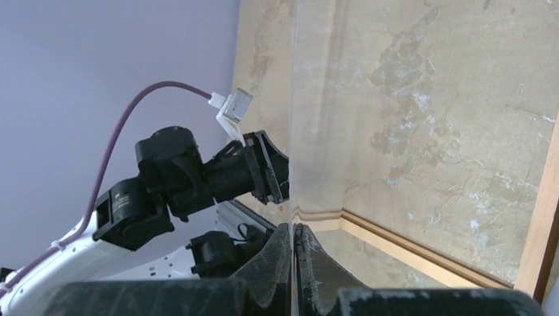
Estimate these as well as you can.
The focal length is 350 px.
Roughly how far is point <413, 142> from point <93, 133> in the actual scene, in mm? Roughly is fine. 653
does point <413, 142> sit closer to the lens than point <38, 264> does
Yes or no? Yes
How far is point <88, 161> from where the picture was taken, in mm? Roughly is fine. 756
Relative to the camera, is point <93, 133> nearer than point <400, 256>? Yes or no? No
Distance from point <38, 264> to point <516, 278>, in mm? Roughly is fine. 547
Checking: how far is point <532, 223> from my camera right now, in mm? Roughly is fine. 259
